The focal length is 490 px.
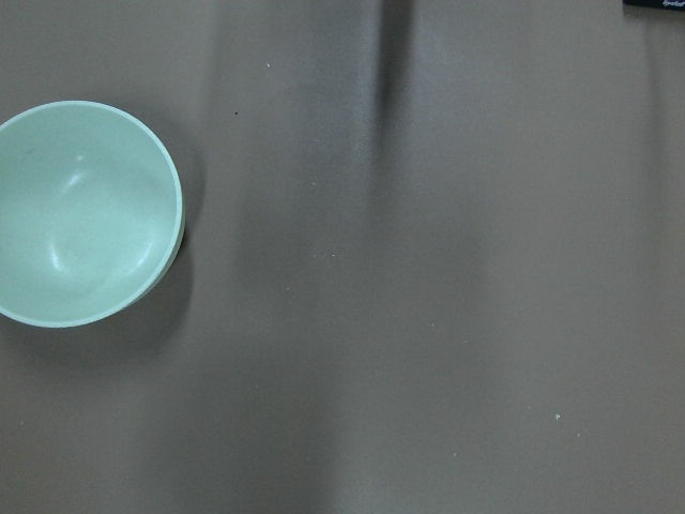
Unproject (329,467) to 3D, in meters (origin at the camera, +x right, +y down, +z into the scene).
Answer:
(-0.010, 0.138, 0.323)

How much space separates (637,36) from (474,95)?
135mm

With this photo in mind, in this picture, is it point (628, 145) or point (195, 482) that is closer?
point (195, 482)

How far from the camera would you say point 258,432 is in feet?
1.069

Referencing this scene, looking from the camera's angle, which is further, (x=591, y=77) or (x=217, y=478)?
(x=591, y=77)

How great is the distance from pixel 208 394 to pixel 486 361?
188 millimetres

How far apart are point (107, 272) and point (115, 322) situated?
0.113 feet

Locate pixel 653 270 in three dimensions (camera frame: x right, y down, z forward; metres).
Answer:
(0.216, 0.010, 0.345)

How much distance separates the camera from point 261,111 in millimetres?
360

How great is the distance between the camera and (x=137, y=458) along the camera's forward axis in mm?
322

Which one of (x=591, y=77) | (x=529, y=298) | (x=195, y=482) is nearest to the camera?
(x=195, y=482)

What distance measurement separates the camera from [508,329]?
0.338m

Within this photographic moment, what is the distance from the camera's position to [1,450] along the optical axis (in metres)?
0.322

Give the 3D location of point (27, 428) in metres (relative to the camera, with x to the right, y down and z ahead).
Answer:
(-0.208, 0.114, 0.324)

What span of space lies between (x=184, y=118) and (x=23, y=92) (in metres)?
0.121

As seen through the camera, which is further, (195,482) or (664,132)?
(664,132)

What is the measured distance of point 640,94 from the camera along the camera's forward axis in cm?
36.5

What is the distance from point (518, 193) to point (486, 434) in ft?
0.549

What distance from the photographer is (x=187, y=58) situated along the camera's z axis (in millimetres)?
366

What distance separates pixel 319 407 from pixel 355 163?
0.561 ft

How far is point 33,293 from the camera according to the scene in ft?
1.023

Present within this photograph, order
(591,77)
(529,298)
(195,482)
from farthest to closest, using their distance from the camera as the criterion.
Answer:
(591,77), (529,298), (195,482)

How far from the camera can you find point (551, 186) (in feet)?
1.160
